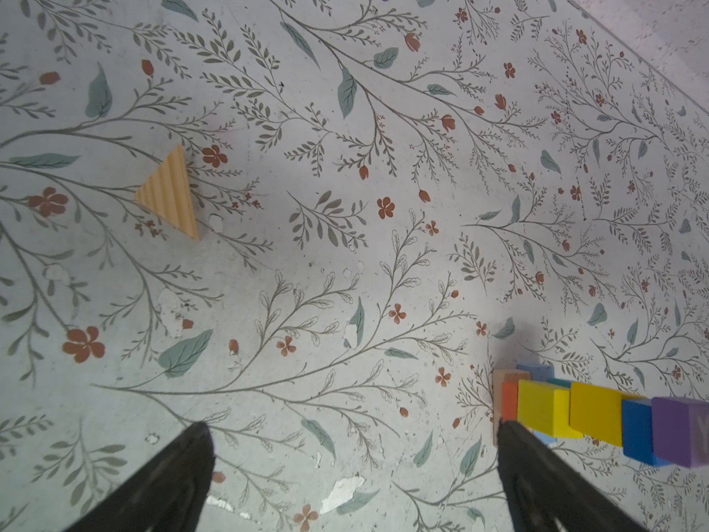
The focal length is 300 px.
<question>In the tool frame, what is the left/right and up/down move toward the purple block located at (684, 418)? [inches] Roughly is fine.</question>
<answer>It's 7 in right and 2 in down in the gripper's frame.</answer>
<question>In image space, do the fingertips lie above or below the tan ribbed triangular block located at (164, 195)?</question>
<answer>In the shot, the fingertips are below the tan ribbed triangular block located at (164, 195).</answer>
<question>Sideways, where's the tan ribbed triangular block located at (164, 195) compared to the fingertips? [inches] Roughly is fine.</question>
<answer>Something like 4 in left.</answer>
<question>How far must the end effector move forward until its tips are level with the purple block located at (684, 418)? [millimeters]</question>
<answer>I'd say 44 mm.</answer>
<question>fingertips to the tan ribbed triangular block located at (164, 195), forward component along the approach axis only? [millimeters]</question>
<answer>About 115 mm, forward only.</answer>
